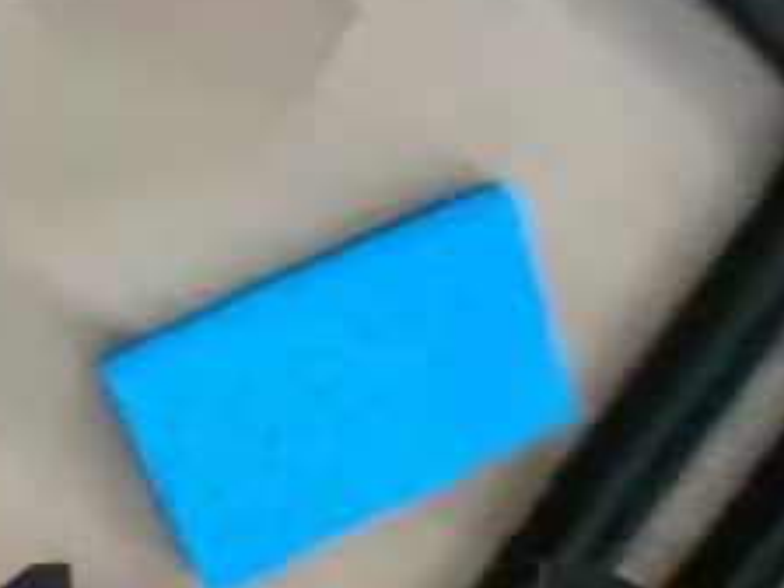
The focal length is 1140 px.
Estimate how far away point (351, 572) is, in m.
0.299
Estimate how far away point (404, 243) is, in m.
0.262
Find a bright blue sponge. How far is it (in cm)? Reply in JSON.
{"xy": [365, 372], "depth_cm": 26.7}
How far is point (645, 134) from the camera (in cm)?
28.1
